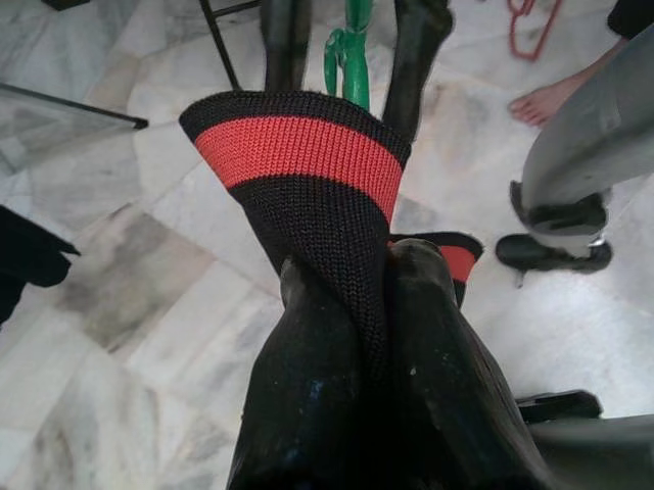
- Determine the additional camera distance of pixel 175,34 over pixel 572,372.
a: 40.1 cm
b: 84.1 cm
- a
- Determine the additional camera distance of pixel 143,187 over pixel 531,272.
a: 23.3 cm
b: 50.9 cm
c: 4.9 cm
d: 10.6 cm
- a
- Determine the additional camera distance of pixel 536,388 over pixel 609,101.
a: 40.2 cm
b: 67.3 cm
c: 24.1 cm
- a
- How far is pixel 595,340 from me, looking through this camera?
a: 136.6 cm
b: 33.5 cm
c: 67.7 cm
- c
